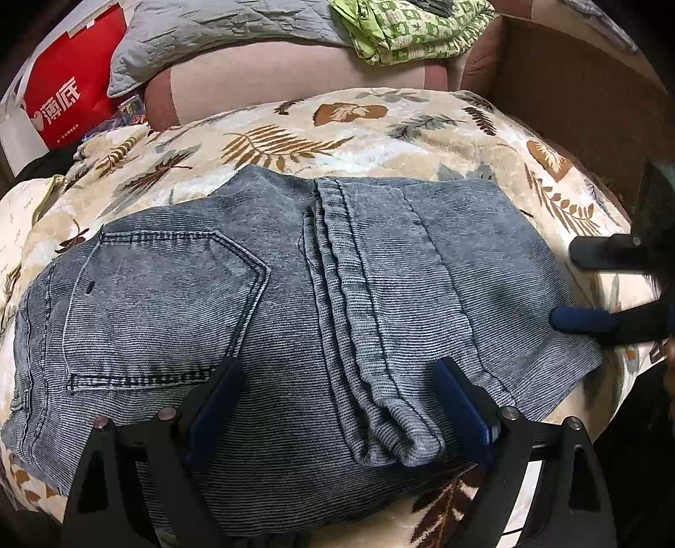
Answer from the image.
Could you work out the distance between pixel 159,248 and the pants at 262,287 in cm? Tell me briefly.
Looks like 8.0 cm.
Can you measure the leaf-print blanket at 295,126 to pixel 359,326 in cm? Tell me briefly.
Approximately 31.9 cm.
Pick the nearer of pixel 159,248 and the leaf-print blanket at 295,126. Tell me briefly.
Should be pixel 159,248.
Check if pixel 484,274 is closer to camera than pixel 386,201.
Yes
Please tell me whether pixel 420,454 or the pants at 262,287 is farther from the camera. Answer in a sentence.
The pants at 262,287 are more distant.
